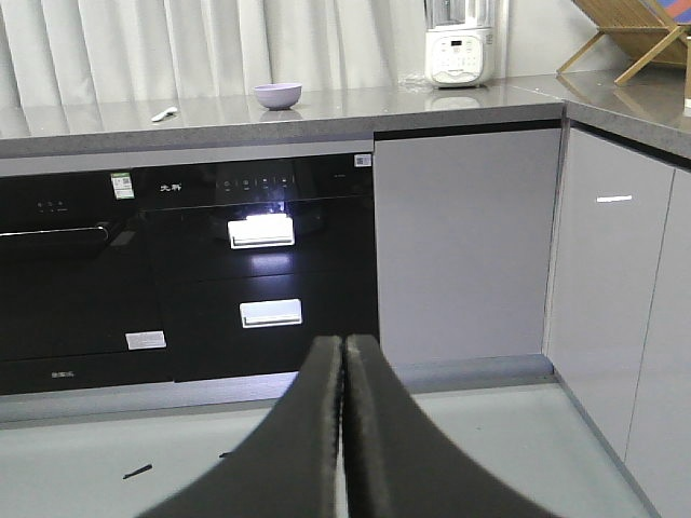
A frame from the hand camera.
I'm trying to figure out how much farther back point (192, 71) is than the wooden rack located at (633, 33). Any idea? Roughly is fine. Reply in plain English. 0.3 m farther.
Please report the distance between the lens and point (150, 194). Roughly is fine. Reply in plain English. I'd say 1.3 m.
Give the 3D distance separating point (192, 71) and the wooden rack located at (633, 33). Roughly is fine. Reply in plain English. Approximately 1.4 m.
From point (313, 267), how far is point (150, 194)? Roughly is fine. Reply in plain English. Close to 0.4 m.
Which is nearer in depth, point (617, 51) or point (615, 412)? Reply in plain English. It looks like point (615, 412) is nearer.
